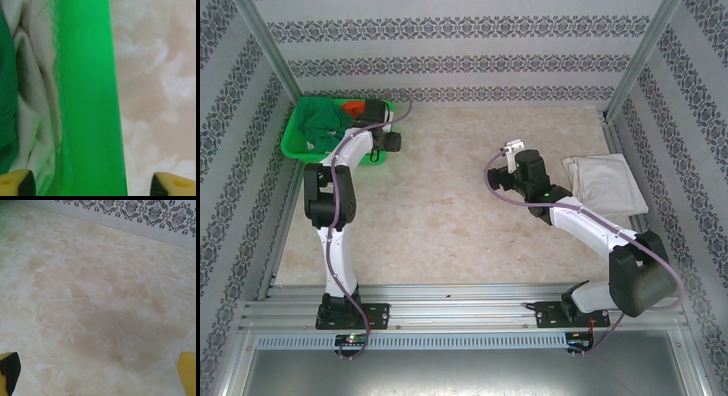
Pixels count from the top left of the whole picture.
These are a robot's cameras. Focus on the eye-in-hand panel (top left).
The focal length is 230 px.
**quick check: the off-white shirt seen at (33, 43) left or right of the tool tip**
Left, judging by the image.

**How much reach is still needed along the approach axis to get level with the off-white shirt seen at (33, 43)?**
Around 6.0cm forward.

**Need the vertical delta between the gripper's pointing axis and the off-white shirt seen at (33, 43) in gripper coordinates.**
4.3cm up in the wrist view.

